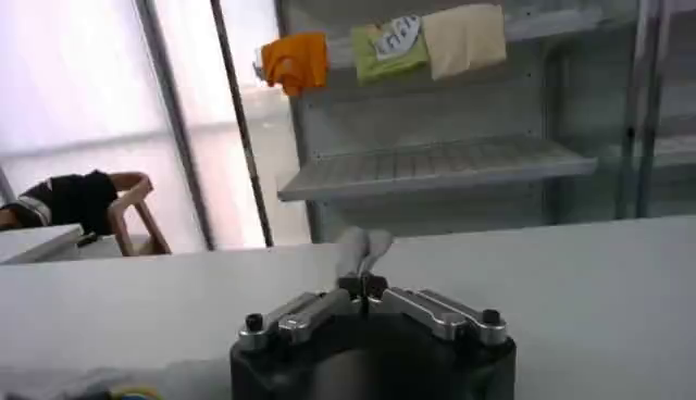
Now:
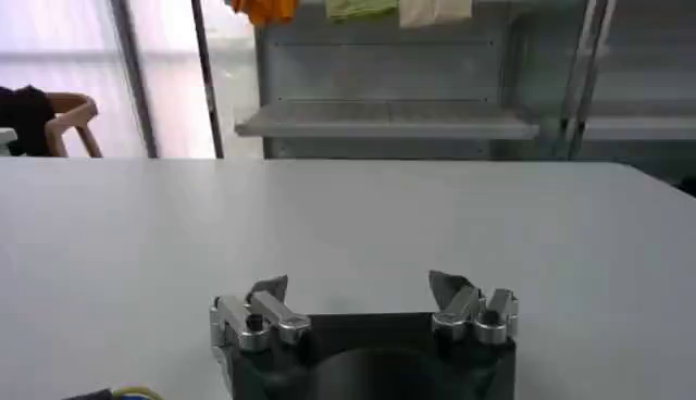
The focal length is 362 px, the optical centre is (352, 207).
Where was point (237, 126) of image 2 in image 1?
[280, 193]
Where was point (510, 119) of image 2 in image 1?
[562, 152]
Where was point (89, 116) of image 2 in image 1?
[146, 192]
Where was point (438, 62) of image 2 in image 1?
[475, 101]
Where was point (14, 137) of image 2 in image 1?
[81, 232]
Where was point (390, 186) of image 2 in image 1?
[448, 271]
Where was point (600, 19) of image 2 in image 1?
[654, 41]
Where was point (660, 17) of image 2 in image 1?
out of view
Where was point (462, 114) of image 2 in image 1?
[508, 153]
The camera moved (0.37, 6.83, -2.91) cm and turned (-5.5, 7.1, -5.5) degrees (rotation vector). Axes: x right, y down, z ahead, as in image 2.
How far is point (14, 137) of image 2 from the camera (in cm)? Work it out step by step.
In image 1: (81, 232)
Lens distortion: small
With the camera's turn undone = (81, 232) rotated by (5.5, -7.1, 5.5) degrees = (3, 167)
Parallax in y = 167 - 137 = 30 px
Pixels from centre = 167 - 207 = -40 px
Depth = (focal length * move down - pixels from centre * move ahead) / parallax = (362 * 6.83 - (-40) * (-2.91)) / 30 = (2472.46 - 116.4) / 30 = 2356.06 / 30 = 78.5 cm
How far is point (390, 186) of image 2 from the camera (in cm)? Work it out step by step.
In image 1: (448, 271)
Lens distortion: small
With the camera's turn undone = (448, 271) rotated by (5.5, -7.1, 5.5) degrees = (396, 241)
Parallax in y = 241 - 186 = 55 px
Pixels from centre = 241 - 207 = 34 px
Depth = (focal length * move down - pixels from centre * move ahead) / parallax = (362 * 6.83 - 34 * (-2.91)) / 55 = (2472.46 - (-98.94)) / 55 = 2571.4 / 55 = 46.8 cm
